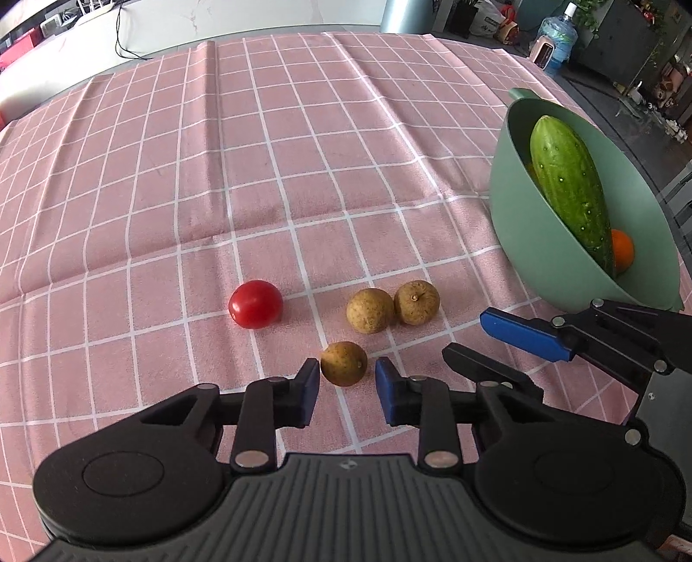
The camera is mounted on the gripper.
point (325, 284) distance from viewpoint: 193 millimetres
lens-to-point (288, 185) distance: 217 millimetres
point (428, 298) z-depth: 173 millimetres
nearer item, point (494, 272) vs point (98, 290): point (98, 290)
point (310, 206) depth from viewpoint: 212 millimetres
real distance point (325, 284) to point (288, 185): 80 millimetres
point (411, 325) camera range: 179 millimetres
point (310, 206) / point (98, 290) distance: 158 millimetres
